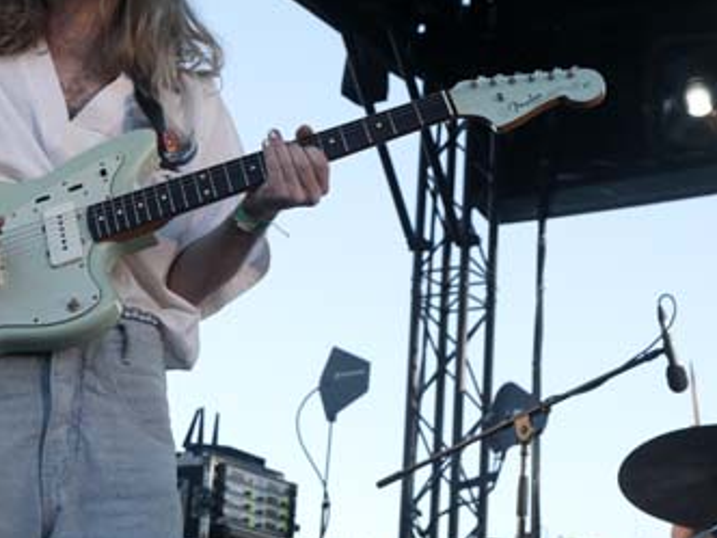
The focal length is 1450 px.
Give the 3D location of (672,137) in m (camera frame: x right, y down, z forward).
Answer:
(1.65, -0.69, 7.61)

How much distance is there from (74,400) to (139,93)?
1.90ft

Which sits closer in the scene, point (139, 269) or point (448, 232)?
point (139, 269)

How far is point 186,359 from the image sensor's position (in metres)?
2.20

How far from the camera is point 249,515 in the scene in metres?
5.26

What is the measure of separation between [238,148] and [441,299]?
5551mm

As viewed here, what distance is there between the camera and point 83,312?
2.04 metres

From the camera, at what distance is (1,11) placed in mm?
2364

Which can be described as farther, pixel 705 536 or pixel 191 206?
pixel 705 536

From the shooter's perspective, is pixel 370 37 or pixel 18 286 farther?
pixel 370 37

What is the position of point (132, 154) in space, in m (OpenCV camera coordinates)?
(-0.35, -0.18, 2.23)

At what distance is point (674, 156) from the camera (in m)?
8.00

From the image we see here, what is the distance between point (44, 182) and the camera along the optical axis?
221 cm

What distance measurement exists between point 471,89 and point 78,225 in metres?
0.81

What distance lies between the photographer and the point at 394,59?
795cm

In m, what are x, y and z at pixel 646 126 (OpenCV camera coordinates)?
(1.56, -0.77, 7.86)

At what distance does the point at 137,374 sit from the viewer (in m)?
2.06

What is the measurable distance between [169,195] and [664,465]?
321cm

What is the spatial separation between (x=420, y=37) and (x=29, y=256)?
602 cm

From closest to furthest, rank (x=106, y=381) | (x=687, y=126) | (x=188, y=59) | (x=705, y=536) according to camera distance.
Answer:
(x=106, y=381)
(x=188, y=59)
(x=705, y=536)
(x=687, y=126)

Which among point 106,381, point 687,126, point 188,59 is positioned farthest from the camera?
point 687,126

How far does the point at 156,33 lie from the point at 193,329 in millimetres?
536

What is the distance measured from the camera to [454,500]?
7.57 m
